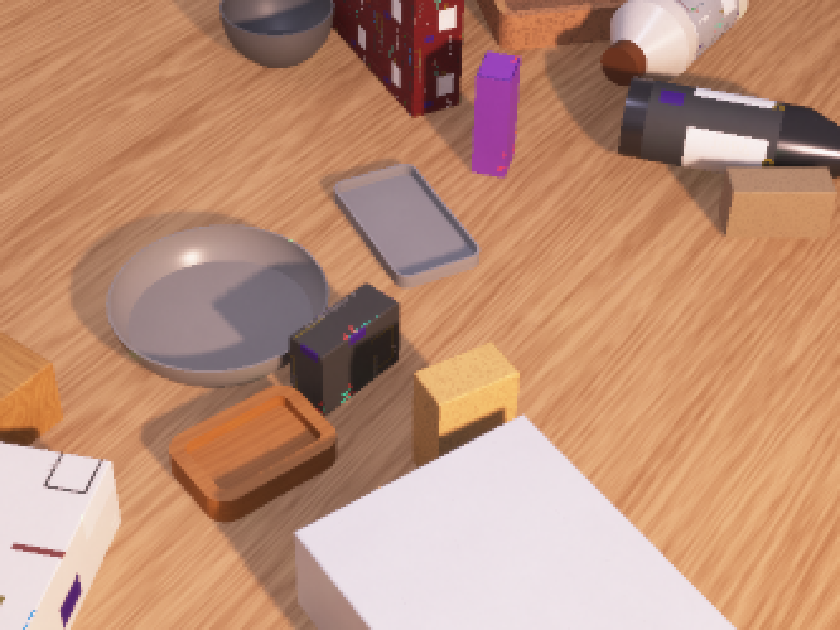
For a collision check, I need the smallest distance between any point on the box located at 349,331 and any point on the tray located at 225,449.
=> About 0.5 centimetres.
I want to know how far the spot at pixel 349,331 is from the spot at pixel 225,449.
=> About 9.1 centimetres.
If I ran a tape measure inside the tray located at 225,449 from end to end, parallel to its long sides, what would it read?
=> About 6.3 centimetres.
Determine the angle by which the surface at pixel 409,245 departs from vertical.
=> About 90 degrees.
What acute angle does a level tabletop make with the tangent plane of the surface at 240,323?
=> About 0 degrees.
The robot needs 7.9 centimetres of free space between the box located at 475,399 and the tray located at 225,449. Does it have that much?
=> No.
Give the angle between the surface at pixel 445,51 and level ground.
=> About 90 degrees.
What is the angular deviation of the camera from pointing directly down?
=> About 47 degrees.
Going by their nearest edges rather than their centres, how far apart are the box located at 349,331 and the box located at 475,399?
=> About 5.6 centimetres.
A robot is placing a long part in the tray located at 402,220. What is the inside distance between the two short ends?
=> About 10.0 centimetres.
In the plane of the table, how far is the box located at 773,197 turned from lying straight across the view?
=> About 1 degree.
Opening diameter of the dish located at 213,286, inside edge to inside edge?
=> About 12.3 centimetres.
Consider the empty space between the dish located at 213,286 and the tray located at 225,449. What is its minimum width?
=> About 1.3 centimetres.
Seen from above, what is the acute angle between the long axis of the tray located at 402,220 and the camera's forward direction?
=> About 28 degrees.
